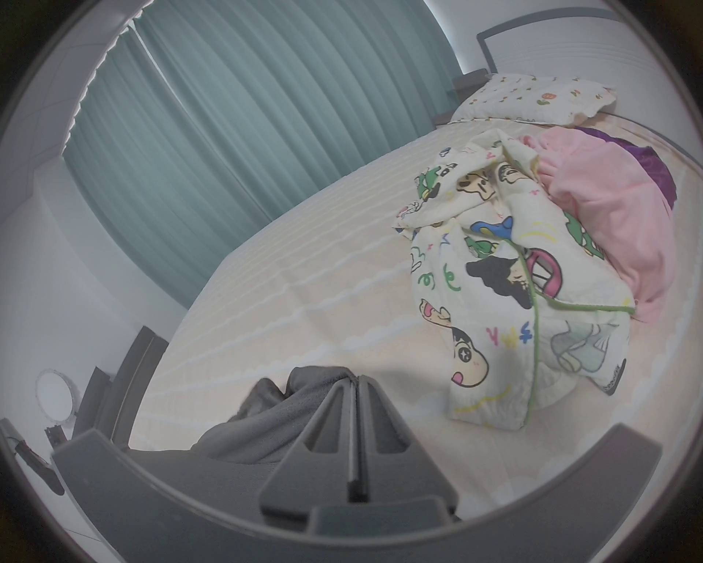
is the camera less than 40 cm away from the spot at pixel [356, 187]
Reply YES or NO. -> NO
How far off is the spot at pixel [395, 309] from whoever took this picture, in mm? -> About 191 mm.
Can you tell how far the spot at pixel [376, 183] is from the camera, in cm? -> About 52.7 cm.
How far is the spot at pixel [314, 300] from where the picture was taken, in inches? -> Close to 10.8 in.
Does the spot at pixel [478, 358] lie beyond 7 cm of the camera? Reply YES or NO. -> YES
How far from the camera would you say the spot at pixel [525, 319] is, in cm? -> 8.2 cm from the camera.
